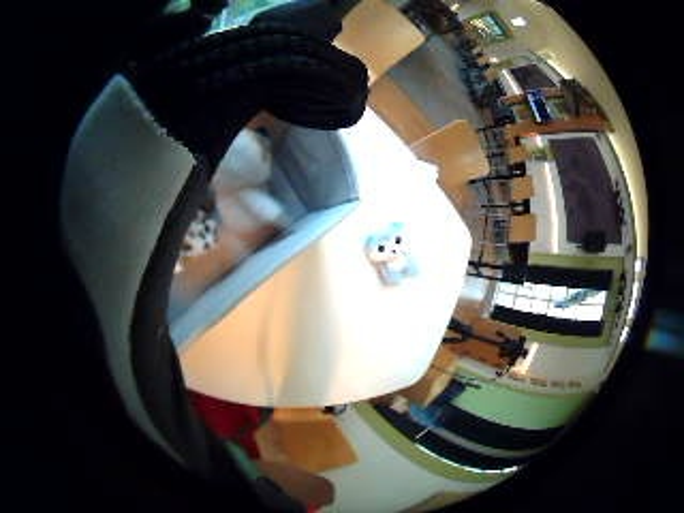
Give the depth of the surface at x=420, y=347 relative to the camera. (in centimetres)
50.0

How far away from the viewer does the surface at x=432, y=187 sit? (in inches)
17.5

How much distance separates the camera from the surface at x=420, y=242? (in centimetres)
43.0

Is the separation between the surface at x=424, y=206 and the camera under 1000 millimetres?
Yes.

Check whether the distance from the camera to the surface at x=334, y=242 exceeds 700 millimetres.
No.

